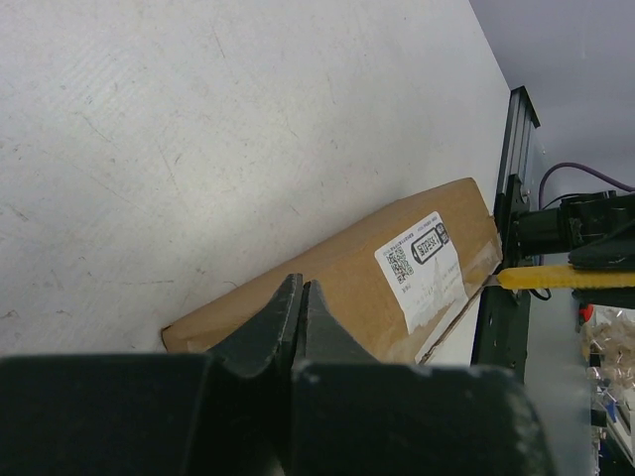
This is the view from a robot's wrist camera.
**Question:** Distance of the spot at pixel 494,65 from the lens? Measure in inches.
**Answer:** 23.8 inches

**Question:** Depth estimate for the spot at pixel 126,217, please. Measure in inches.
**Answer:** 7.1 inches

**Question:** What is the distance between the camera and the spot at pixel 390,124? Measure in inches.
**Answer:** 14.1 inches

